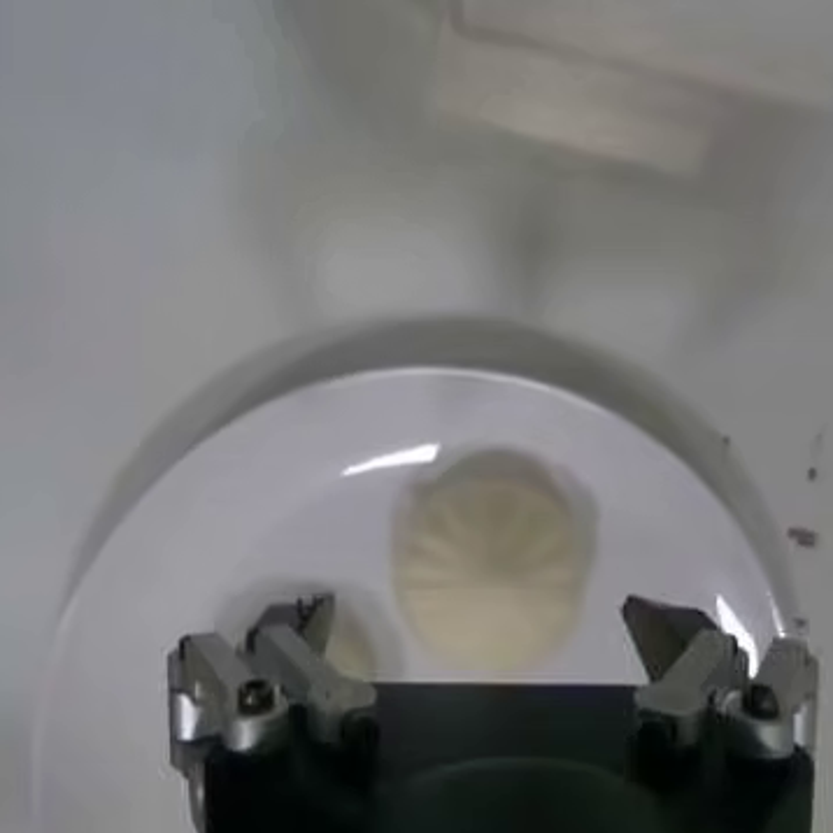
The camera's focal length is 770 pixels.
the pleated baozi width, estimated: 88 mm
